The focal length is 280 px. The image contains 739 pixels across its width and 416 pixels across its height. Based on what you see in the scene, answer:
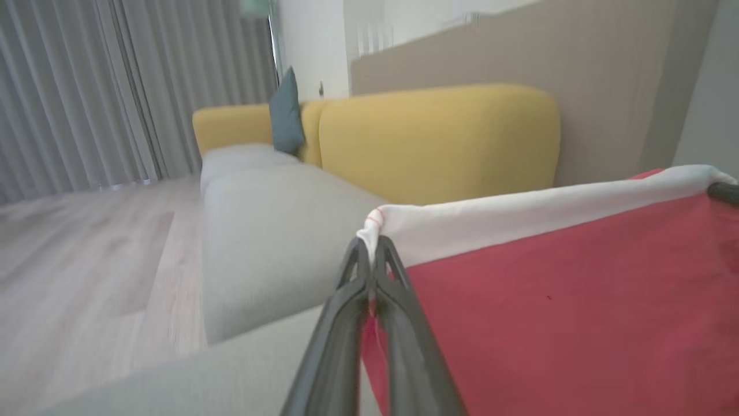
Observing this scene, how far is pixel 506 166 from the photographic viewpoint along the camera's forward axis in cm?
64.7

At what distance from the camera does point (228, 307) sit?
511 millimetres

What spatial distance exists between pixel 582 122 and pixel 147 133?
3.664 metres

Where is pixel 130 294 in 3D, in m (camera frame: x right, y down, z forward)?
(-0.949, 0.297, 1.087)

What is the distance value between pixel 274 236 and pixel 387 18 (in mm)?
1636

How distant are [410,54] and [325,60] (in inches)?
40.14

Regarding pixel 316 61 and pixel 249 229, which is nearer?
pixel 249 229

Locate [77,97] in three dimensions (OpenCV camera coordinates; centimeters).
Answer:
(-276.5, -116.8, 251.3)

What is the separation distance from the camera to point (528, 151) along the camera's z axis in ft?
2.176

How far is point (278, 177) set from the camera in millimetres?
1214

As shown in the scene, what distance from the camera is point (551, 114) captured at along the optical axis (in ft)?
2.236

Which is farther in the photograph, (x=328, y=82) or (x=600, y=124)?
(x=328, y=82)

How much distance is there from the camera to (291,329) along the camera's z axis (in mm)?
390

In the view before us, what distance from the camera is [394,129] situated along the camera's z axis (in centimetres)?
89.9

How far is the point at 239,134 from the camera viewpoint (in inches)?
97.72

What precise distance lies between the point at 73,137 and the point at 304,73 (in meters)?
2.363

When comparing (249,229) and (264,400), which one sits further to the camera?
(249,229)
